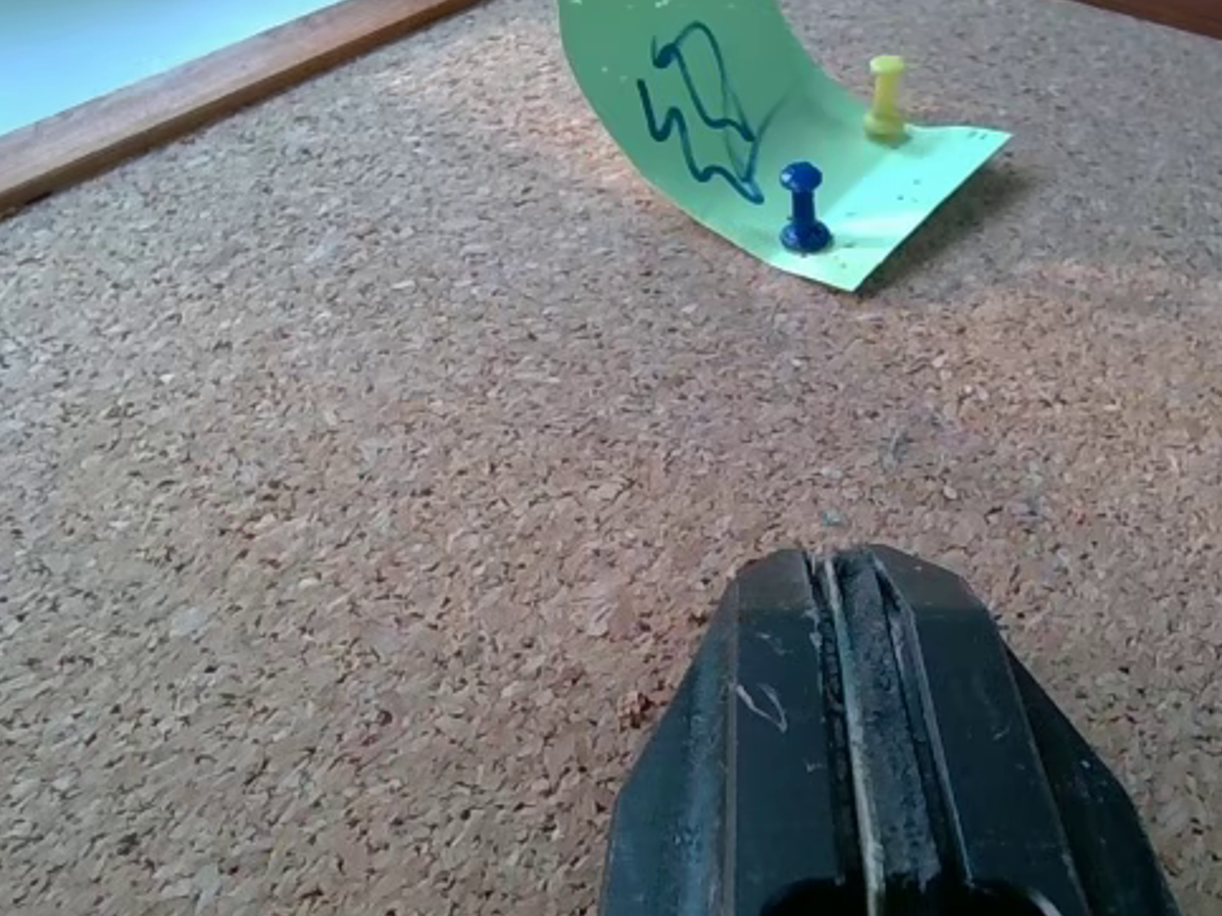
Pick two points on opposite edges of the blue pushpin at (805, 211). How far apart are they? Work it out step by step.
Real size ≈ 1.4 cm
Edges: (805, 163), (805, 254)
Size in the image = 254 − 163 = 91 px
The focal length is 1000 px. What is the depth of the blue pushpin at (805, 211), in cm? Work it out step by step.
Depth = focal length × real size ÷ size in the image = 1000 × 1.4 ÷ 91 = 15.4 cm
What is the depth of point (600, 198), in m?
0.166
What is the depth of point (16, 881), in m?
0.088
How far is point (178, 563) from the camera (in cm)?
11.2
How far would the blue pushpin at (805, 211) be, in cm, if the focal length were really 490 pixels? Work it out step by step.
Depth = focal length × real size ÷ size in the image = 490 × 1.4 ÷ 91 = 7.5 cm
